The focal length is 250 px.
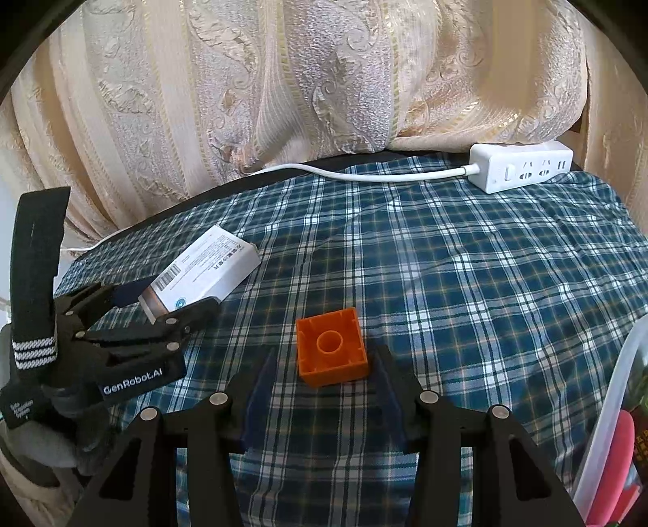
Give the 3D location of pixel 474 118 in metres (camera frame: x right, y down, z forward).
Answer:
(0.161, -0.180, 0.191)

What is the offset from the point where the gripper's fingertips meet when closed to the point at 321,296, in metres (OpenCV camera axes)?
(-0.004, -0.029, 0.035)

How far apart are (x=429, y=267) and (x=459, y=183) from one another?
12.8cm

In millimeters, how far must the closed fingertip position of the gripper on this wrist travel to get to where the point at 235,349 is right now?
65

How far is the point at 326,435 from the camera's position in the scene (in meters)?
0.107

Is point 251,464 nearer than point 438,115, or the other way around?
point 251,464

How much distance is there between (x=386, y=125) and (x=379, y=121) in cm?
1.0

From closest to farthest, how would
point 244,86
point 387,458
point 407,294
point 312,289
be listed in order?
point 387,458 → point 407,294 → point 312,289 → point 244,86

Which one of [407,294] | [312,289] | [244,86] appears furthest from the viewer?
[244,86]

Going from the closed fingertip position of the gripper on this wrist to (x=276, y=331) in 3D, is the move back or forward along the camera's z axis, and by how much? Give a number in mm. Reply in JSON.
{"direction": "forward", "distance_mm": 25}

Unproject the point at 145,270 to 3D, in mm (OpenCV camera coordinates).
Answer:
(-224, -18, 251)

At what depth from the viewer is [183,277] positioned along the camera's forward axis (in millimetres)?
182

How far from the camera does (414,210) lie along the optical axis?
202 millimetres

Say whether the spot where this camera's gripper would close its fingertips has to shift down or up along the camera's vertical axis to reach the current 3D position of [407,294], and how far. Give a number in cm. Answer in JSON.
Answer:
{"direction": "up", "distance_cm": 3.1}

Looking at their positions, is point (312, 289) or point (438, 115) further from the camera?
point (438, 115)

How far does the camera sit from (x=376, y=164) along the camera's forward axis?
270mm

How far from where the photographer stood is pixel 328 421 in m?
0.112

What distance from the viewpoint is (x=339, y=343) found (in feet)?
0.375

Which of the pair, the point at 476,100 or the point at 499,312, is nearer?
the point at 499,312

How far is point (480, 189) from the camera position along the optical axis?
0.205 metres

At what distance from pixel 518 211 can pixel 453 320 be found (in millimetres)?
142

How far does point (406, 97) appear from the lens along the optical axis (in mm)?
195

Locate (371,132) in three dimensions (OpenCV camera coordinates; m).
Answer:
(0.051, -0.167, 0.235)

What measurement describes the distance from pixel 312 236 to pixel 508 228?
0.553 feet

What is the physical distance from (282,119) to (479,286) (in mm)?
264

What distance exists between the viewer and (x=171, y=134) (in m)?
0.264

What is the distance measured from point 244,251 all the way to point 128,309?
0.546ft
